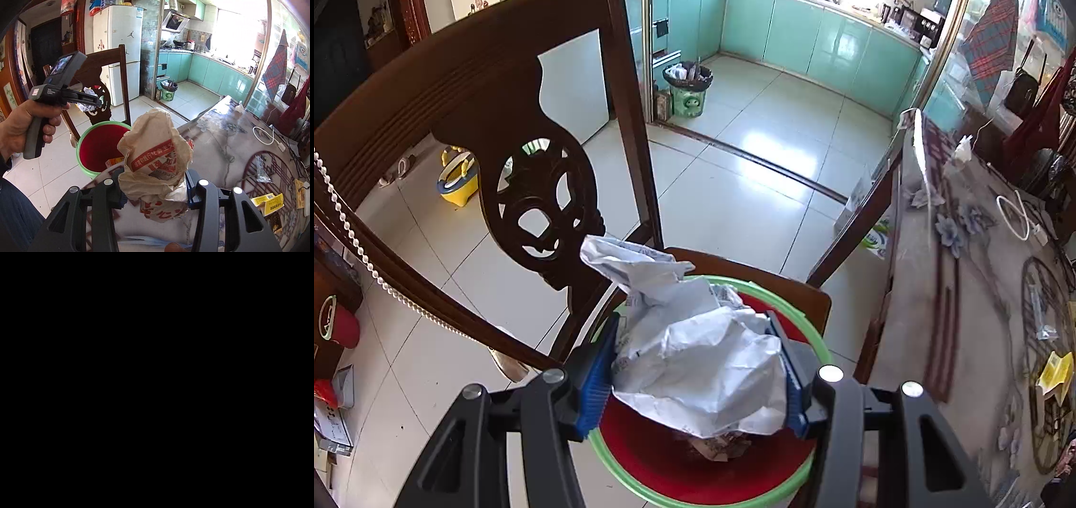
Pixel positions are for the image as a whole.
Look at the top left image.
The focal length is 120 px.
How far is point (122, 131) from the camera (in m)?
0.48
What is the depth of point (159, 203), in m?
0.08
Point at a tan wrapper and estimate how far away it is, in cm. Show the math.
Position in the image: (155, 155)
Edge pixels: (123, 166), (190, 164)
Size in pixels = sqrt((190 - 123)^2 + (166 - 164)^2) = 67 px
True size: about 4.9 cm
Distance = focal length * true size / size in pixels = 120 * 4.9 / 67 = 8.8 cm
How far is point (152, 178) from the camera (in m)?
0.08
